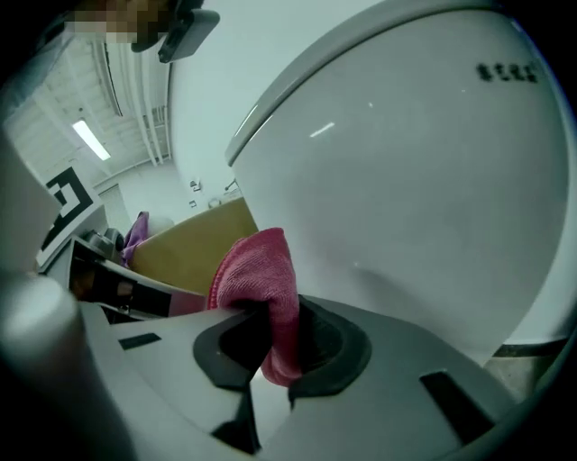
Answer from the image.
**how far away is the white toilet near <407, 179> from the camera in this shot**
Estimated at 6 cm.

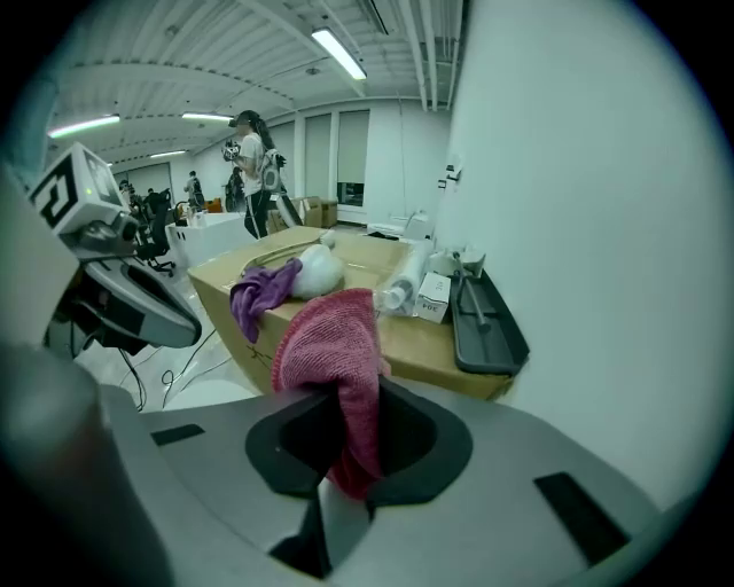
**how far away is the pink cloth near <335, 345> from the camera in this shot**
Estimated at 9 cm.

